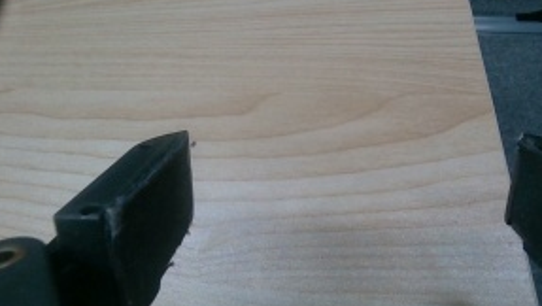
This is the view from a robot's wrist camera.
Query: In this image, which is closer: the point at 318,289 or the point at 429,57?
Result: For the point at 318,289 versus the point at 429,57, closer to the camera is the point at 318,289.
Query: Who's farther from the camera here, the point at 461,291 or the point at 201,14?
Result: Of the point at 461,291 and the point at 201,14, the one with the larger depth is the point at 201,14.
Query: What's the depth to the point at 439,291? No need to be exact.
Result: The camera depth at the point at 439,291 is 5 inches.
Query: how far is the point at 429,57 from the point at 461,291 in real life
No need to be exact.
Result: The point at 429,57 lies at a distance from the point at 461,291 of about 4 inches.
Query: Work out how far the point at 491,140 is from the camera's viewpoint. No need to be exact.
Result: The camera is separated from the point at 491,140 by 6 inches.
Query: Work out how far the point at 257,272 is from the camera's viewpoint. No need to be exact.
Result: In this image, the depth of the point at 257,272 is roughly 5 inches.
